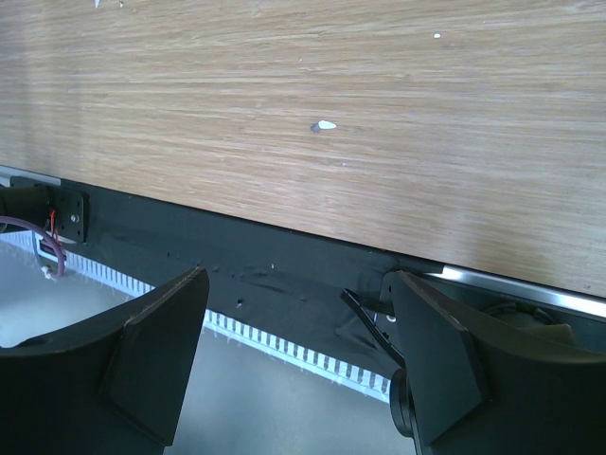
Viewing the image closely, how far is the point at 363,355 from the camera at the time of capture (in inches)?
12.53

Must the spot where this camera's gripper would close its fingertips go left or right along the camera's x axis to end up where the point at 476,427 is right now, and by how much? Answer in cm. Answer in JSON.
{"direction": "right", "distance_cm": 3.8}

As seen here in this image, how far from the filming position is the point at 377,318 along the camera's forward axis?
1.000 ft

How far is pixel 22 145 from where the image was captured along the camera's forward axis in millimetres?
566

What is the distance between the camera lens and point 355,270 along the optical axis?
12.32 inches

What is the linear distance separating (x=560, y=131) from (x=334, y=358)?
245 mm

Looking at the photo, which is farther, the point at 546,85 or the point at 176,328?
the point at 546,85

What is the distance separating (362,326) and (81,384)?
27.1cm

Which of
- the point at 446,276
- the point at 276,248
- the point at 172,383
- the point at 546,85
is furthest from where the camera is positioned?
the point at 276,248

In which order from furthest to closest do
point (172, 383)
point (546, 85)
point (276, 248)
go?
point (276, 248)
point (546, 85)
point (172, 383)

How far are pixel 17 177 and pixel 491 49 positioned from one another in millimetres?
661

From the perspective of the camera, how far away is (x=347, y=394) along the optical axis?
0.332m

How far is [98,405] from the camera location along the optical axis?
6.9 cm

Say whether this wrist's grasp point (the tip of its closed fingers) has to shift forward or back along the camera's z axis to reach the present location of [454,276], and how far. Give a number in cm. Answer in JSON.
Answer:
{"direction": "forward", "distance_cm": 12.3}

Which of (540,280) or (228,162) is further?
(228,162)

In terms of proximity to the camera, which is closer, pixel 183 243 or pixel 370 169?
pixel 370 169

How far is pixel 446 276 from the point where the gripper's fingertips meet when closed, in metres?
0.166

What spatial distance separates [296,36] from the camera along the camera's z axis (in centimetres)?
31.2

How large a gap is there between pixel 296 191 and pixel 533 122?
185 mm

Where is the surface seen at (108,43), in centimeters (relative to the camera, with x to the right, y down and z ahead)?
(-23.2, -21.8, 43.4)

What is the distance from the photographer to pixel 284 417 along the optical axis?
372 millimetres

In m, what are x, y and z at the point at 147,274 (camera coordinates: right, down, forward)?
(-0.191, 0.057, 0.449)

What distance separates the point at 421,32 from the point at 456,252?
0.525 feet

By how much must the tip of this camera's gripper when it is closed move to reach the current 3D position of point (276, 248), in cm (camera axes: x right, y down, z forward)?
(-2.3, 0.2, 20.1)

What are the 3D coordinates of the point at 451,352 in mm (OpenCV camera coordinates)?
(34, 29, 86)

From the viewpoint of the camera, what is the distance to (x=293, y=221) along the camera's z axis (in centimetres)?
33.9
